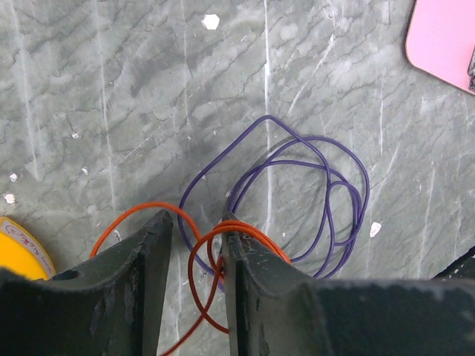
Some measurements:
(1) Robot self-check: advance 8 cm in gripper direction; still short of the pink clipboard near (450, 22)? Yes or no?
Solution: Yes.
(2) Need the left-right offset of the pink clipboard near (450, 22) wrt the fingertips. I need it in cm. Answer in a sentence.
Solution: The lateral shift required before the jaws line up with the pink clipboard near (450, 22) is 14.6 cm to the right.
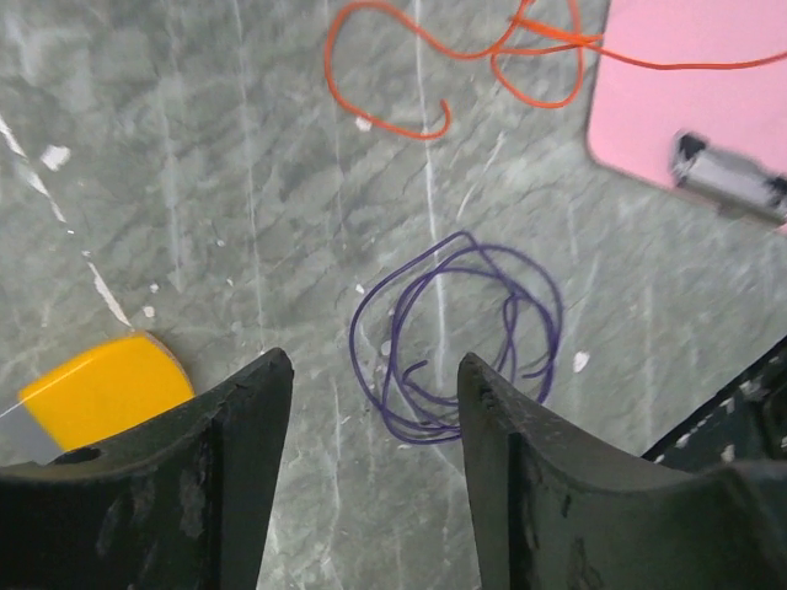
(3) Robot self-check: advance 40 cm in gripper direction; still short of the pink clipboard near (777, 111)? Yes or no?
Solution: No.
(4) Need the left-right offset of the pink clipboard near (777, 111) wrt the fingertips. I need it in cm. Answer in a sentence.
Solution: The lateral shift required before the jaws line up with the pink clipboard near (777, 111) is 23.0 cm to the right.
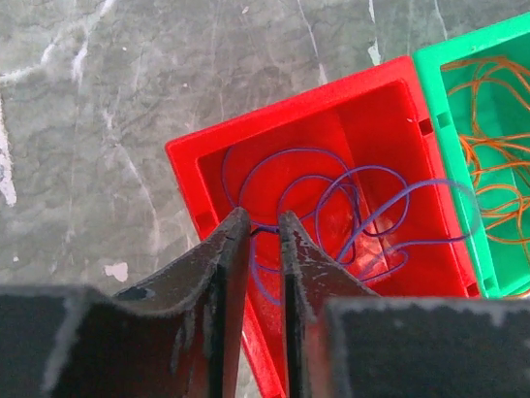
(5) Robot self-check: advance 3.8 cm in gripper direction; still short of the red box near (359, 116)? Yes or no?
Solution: Yes.
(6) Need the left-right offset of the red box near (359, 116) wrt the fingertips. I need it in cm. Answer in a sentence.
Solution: The lateral shift required before the jaws line up with the red box near (359, 116) is 5.1 cm to the right.
